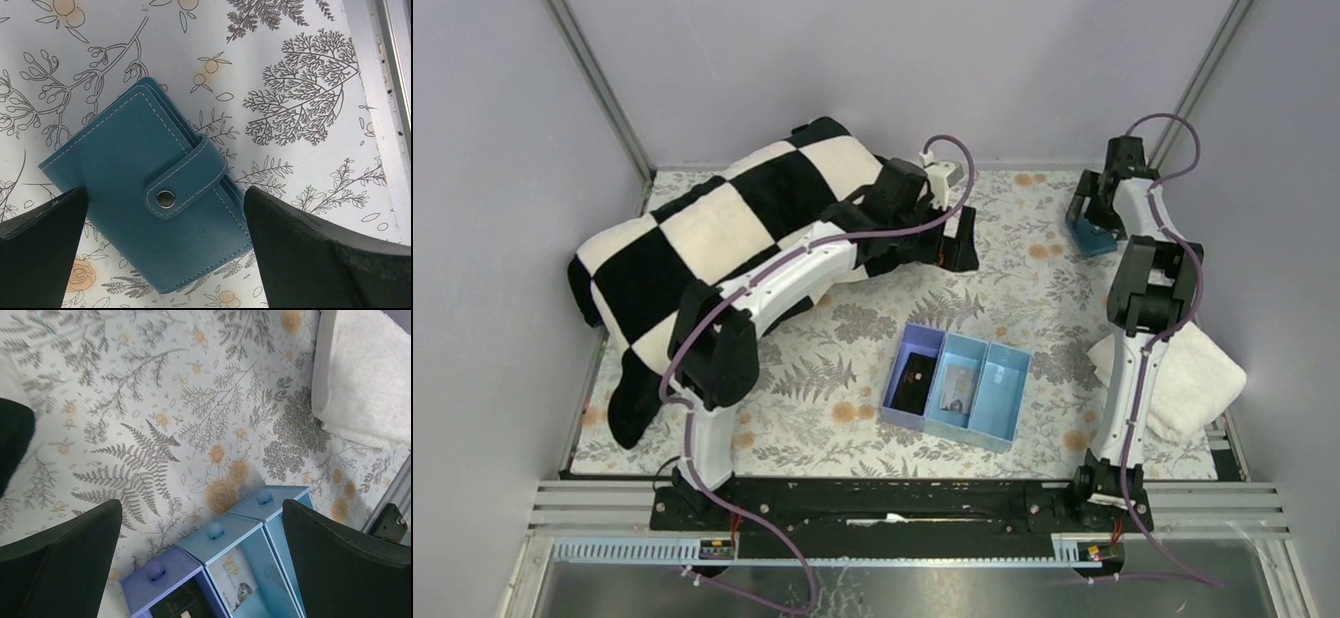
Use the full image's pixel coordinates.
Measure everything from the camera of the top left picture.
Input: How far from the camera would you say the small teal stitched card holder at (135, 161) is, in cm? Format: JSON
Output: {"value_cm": 13.7}
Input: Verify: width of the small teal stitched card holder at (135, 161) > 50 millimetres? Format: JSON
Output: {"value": true}
